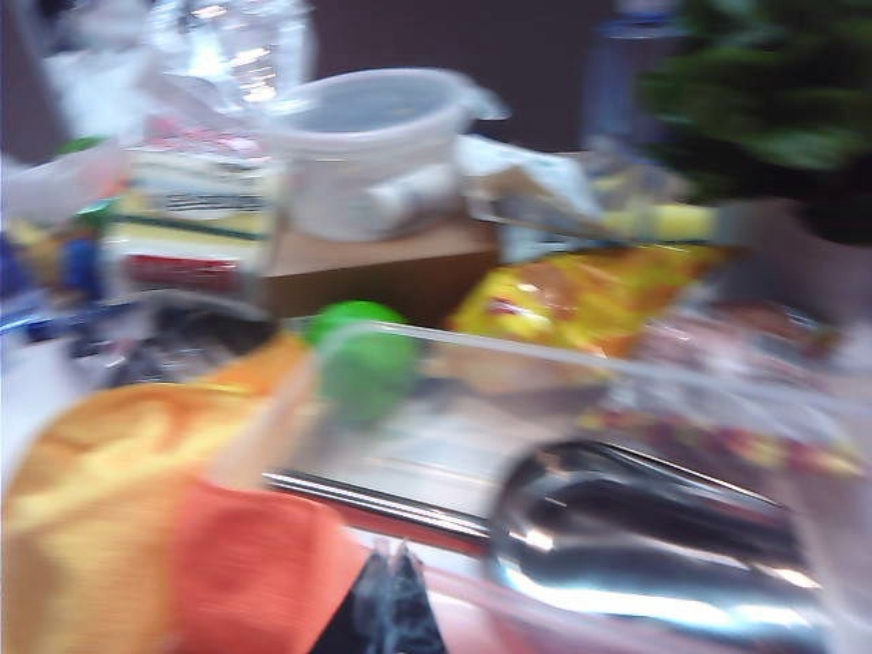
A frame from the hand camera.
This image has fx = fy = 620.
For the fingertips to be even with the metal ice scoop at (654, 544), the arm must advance 13.7 centimeters.
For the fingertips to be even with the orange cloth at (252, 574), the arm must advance 9.1 centimeters.
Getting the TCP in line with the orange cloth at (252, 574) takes 6.7 centimeters left and 12.6 centimeters down.
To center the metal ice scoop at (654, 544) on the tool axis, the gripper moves 10.6 centimeters right and 16.1 centimeters down.
